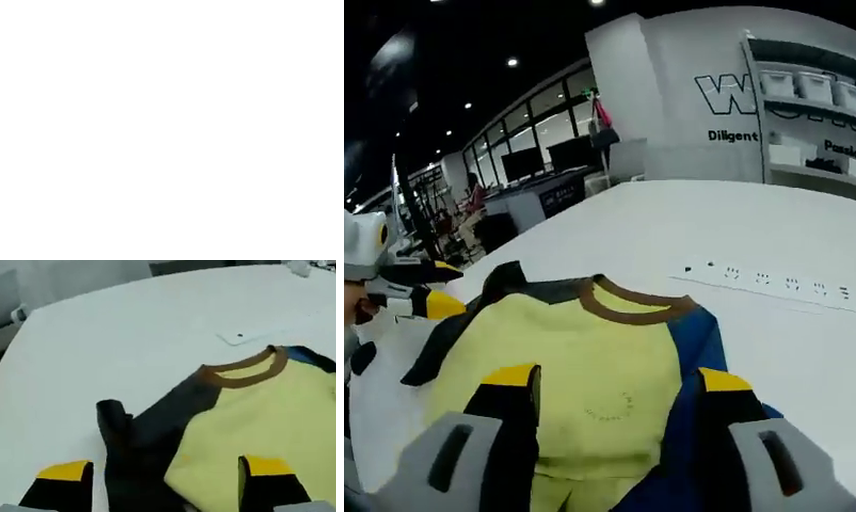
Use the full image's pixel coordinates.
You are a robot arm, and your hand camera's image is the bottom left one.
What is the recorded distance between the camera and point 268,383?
0.839 ft

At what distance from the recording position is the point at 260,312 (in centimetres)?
44.0

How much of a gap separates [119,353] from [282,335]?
0.972ft

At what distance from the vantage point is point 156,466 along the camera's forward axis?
0.556 ft

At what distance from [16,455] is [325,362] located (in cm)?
43.1

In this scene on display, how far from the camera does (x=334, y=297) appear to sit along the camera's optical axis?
52.2 centimetres

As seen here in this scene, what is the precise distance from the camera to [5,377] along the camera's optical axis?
34.1 centimetres

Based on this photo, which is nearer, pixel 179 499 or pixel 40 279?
pixel 179 499

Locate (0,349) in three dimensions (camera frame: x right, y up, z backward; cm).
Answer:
(-125.4, 24.1, -125.3)

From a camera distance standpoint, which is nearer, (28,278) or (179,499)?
(179,499)

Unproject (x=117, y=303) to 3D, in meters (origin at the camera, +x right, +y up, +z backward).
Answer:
(-0.149, 0.239, -0.587)

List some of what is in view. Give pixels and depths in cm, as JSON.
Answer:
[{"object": "dark grey sleeve", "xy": [135, 456], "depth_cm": 17.2}, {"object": "yellow shirt", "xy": [278, 420], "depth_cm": 20.7}, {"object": "white table", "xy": [135, 339], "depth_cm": 39.0}, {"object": "brown collar", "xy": [242, 369], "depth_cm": 28.6}, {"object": "pale strip", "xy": [242, 335], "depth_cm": 36.1}]

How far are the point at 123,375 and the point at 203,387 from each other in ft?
0.39

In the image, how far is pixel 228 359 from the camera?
312 millimetres

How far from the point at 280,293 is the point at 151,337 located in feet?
1.46

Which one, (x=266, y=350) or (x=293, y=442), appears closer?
(x=293, y=442)

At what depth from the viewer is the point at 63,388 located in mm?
296

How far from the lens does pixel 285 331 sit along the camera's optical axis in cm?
36.2
